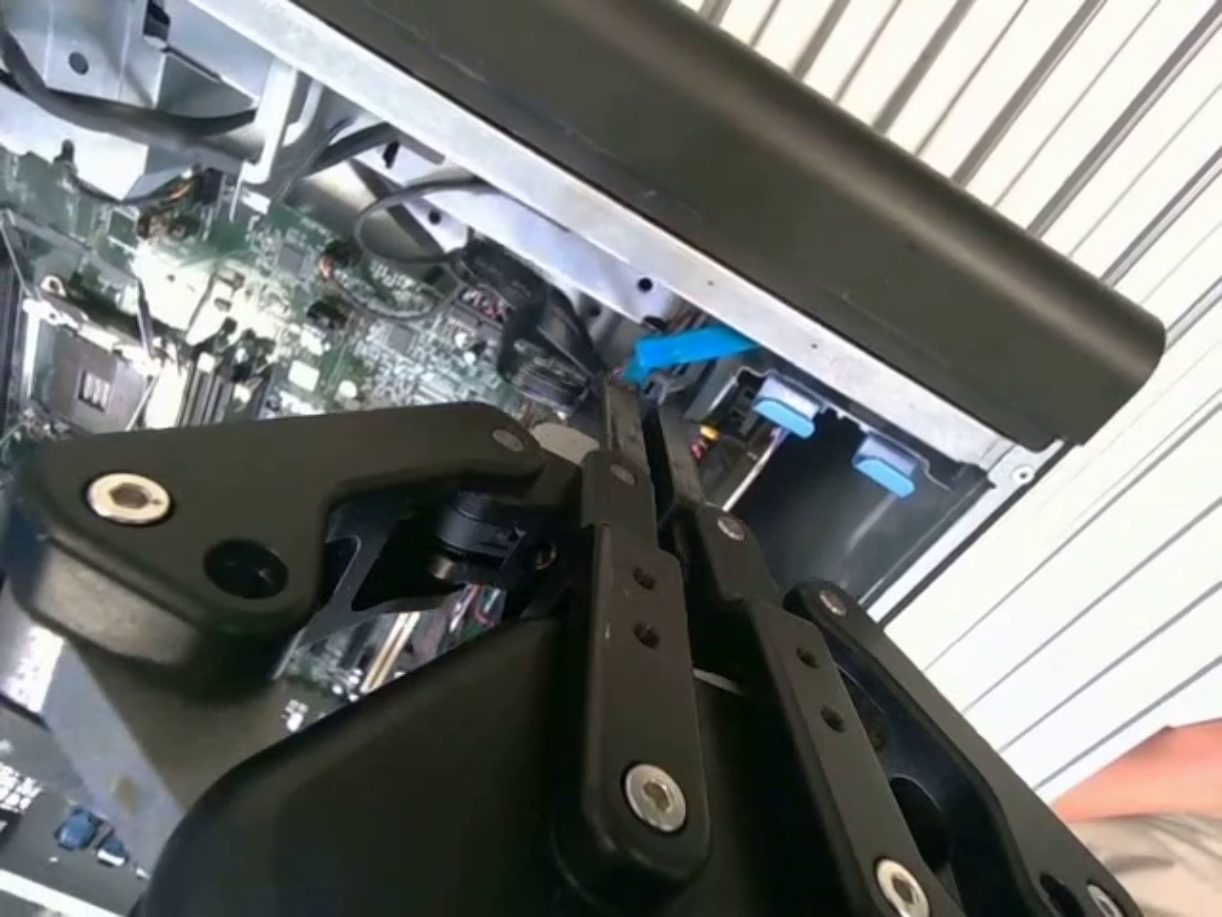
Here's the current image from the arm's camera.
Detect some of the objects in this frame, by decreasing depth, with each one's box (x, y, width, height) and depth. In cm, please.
1. black cable: [319, 256, 120, 67]; 34.9 cm
2. green circuit board: [0, 151, 525, 265]; 34.8 cm
3. black cable: [349, 160, 94, 98]; 33.2 cm
4. black cable: [353, 174, 142, 93]; 23.6 cm
5. black cable: [306, 122, 93, 54]; 21.8 cm
6. black cable: [0, 71, 256, 67]; 21.5 cm
7. black cable: [271, 118, 78, 86]; 20.8 cm
8. black cable: [0, 19, 254, 153]; 20.6 cm
9. blue plastic clip: [853, 434, 65, 65]; 19.5 cm
10. blue plastic clip: [752, 376, 67, 61]; 19.1 cm

